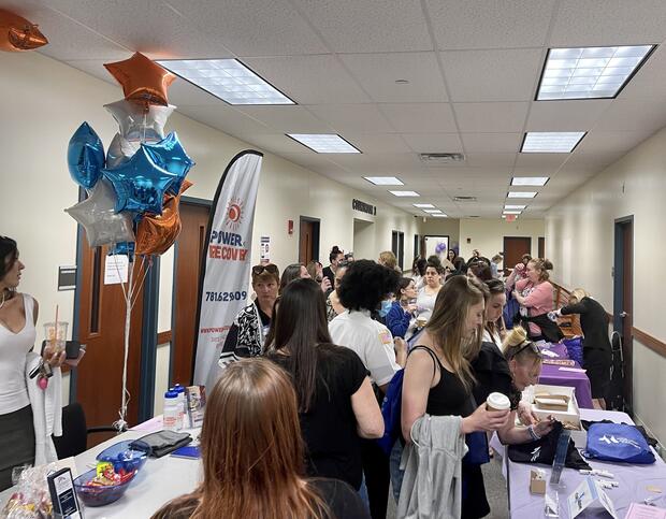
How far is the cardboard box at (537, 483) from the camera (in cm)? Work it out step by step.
Edges: (538, 469), (537, 495)
Real size ~ 10.6 cm
Size in the image = sqrt((538 - 537)**2 + (495 - 469)**2) = 26 px
Focal length ~ 530 px
Distance = focal length * real size / size in the image = 530 * 10.6 / 26 = 216.1 cm
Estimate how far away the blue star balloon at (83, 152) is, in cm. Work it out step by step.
Edges: (79, 126), (92, 188)
Real size ~ 33.2 cm
Size in the image = sqrt((92 - 79)**2 + (188 - 126)**2) = 63 px
Distance = focal length * real size / size in the image = 530 * 33.2 / 63 = 279.3 cm
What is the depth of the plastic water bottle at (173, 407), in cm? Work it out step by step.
Edges: (172, 389), (172, 430)
Real size ~ 20.0 cm
Size in the image = 430 - 389 = 41 px
Distance = focal length * real size / size in the image = 530 * 20.0 / 41 = 258.5 cm
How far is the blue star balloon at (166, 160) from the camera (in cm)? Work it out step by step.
Edges: (152, 144), (176, 193)
Real size ~ 30.8 cm
Size in the image = sqrt((176 - 152)**2 + (193 - 144)**2) = 55 px
Distance = focal length * real size / size in the image = 530 * 30.8 / 55 = 296.8 cm
